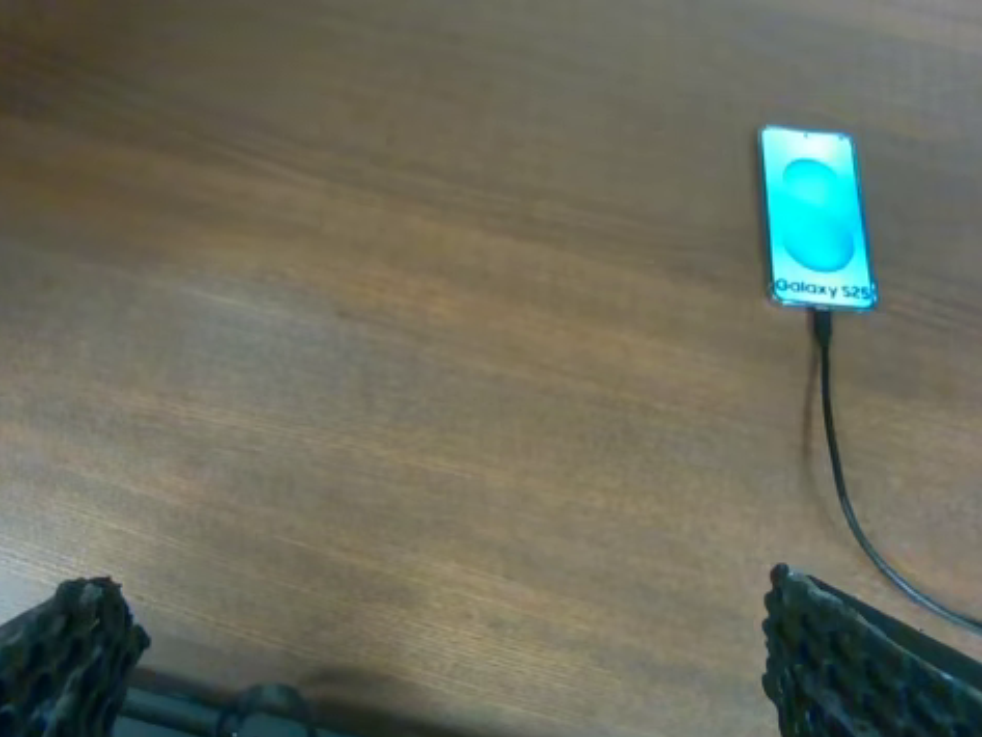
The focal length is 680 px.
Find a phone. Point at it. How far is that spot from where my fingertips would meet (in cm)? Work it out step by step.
Where the fingertips would meet: pixel (449, 613), depth ≈ 9.5 cm
Phone: pixel (821, 277), depth ≈ 45.6 cm
Ahead = object depth - fingertip depth = 45.6 - 9.5 = 36.1 cm
Right of the fingertips ≈ 24.9 cm
Down from the fingertips ≈ -10.0 cm
Straight-line distance = √(ahead² + right² + down²) = √(36.1² + 24.9² + (-10.0)²) = 45.0 cm
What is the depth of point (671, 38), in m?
0.536
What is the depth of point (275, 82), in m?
0.498
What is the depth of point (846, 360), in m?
0.443
